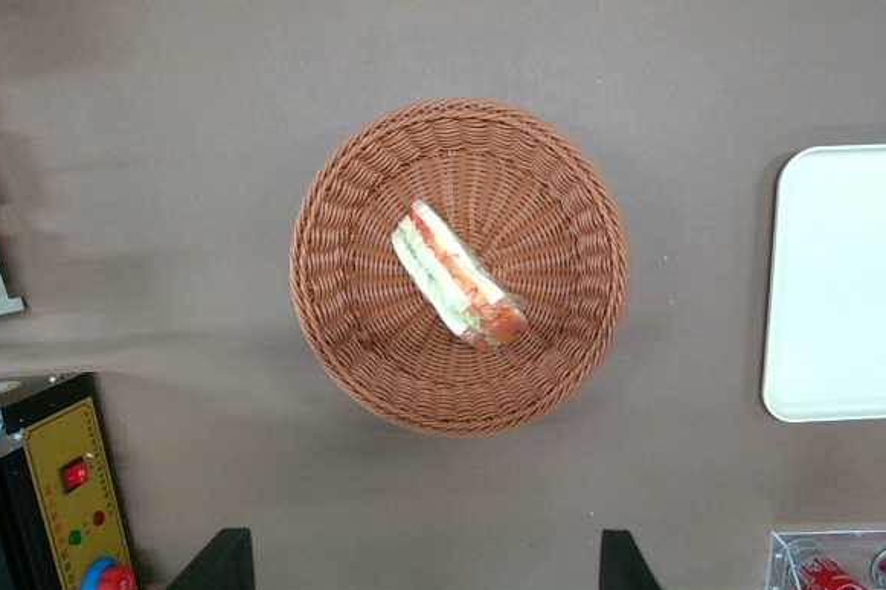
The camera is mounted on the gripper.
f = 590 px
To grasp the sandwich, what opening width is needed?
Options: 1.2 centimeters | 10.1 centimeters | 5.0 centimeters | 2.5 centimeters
5.0 centimeters
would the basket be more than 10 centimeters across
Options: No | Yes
Yes
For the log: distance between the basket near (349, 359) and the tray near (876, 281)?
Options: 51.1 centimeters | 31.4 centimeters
51.1 centimeters
